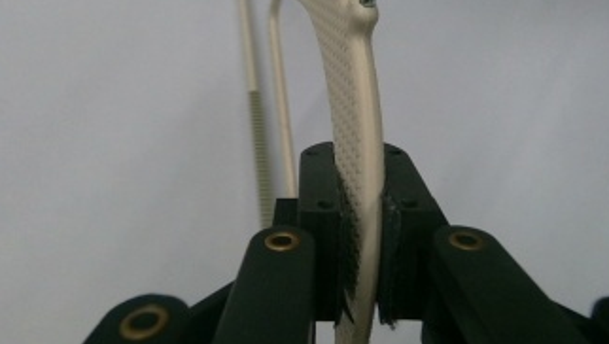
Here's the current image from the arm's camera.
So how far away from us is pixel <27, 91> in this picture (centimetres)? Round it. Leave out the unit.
26
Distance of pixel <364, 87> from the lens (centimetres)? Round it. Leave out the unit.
7
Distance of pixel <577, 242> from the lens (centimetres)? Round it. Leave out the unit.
17
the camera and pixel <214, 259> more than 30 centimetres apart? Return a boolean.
False
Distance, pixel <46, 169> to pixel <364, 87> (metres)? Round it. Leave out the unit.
0.22
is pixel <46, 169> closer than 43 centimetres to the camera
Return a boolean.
True
